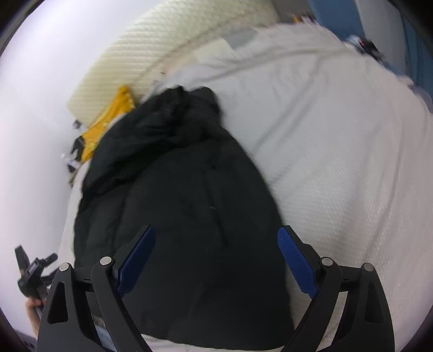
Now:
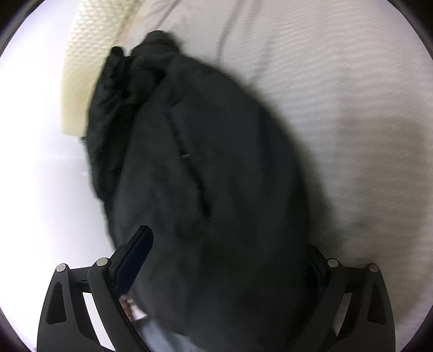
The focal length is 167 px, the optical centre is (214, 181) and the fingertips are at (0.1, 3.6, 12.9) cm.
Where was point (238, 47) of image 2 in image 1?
[268, 155]
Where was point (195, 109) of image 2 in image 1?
[231, 183]
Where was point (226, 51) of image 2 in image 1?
[260, 152]
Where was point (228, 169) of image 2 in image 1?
[245, 227]
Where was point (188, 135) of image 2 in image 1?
[220, 196]
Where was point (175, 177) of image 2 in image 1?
[202, 218]
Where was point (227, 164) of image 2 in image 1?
[246, 224]
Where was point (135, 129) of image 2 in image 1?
[158, 161]
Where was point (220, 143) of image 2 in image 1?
[244, 212]
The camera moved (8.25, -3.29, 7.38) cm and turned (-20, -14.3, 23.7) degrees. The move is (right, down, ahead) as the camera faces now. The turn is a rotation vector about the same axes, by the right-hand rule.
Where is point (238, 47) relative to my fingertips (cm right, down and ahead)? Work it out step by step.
In image 1: (268, 155)
Lens distortion: large, but it has little effect on this depth
With the camera's turn undone = (268, 155) rotated by (20, 14.3, -23.7) degrees = (298, 45)
Parallax in x = 298 - 238 = 60 px
Pixels from centre = 298 - 214 = 84 px
Depth = (focal length × move right - pixels from centre × move ahead) / parallax = (167 × 8.25 - 84 × 7.38) / 60 = (1377.75 - 619.92) / 60 = 757.83 / 60 = 12.6 cm
Right of the camera ≈ 2.3 cm
Down from the camera ≈ -13.4 cm
Offset = (right, down, depth) - fingertips = (2.3, -13.4, 12.6) - (0.1, 3.6, 12.9) = (2.2, -17.0, -0.3) cm
Would the fingertips close on that exact spot? no
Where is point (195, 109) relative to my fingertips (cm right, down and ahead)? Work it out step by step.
In image 1: (231, 183)
Lens distortion: small
With the camera's turn undone = (231, 183) rotated by (20, 14.3, -23.7) degrees = (263, 105)
Parallax in x = 263 - 195 = 68 px
Pixels from centre = 263 - 214 = 49 px
Depth = (focal length × move right - pixels from centre × move ahead) / parallax = (167 × 8.25 - 49 × 7.38) / 68 = (1377.75 - 361.62) / 68 = 1016.13 / 68 = 14.9 cm
Right of the camera ≈ -1.9 cm
Down from the camera ≈ -6.9 cm
Offset = (right, down, depth) - fingertips = (-1.9, -6.9, 14.9) - (0.1, 3.6, 12.9) = (-2.0, -10.5, 2.0) cm
Would the fingertips close on that exact spot? no
